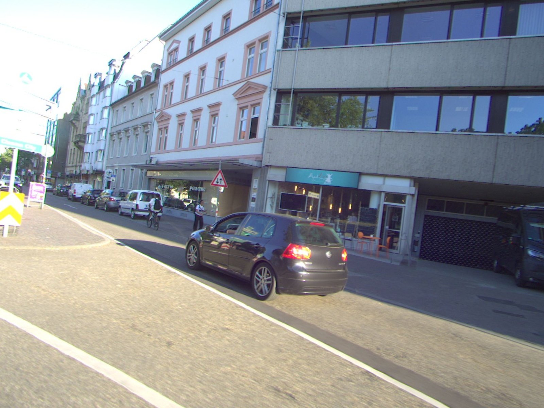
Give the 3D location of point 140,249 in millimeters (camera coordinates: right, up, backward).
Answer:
(-3768, -1265, -9936)

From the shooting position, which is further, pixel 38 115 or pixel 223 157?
pixel 223 157

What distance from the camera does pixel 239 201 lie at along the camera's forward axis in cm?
2252

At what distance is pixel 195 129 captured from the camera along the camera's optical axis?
26.1 m

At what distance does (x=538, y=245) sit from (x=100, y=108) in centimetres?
5302

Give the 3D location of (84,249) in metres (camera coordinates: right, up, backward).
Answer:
(-4.58, -1.07, -8.55)

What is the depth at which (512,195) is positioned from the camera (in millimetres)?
14525

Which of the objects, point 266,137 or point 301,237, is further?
point 266,137

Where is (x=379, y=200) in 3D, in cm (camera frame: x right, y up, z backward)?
(517, 18, -1569)

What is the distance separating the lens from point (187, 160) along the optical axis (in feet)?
85.2

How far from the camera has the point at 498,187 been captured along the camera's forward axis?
45.5 ft

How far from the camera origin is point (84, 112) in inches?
2277

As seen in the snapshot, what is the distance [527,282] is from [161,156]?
2774 cm

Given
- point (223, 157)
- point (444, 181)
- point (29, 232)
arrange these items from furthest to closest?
point (223, 157), point (444, 181), point (29, 232)

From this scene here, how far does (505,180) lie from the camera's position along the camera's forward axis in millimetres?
13135

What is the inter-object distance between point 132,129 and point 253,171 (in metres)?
23.3

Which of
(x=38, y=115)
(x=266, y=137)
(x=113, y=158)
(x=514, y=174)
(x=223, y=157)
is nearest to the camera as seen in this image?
(x=38, y=115)

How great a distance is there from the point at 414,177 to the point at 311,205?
515 cm

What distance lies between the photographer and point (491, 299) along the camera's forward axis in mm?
7857

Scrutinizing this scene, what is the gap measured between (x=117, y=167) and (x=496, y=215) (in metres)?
37.9

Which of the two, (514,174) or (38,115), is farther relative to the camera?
(514,174)

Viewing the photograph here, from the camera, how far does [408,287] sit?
8663 millimetres

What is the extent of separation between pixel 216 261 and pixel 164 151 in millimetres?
24902
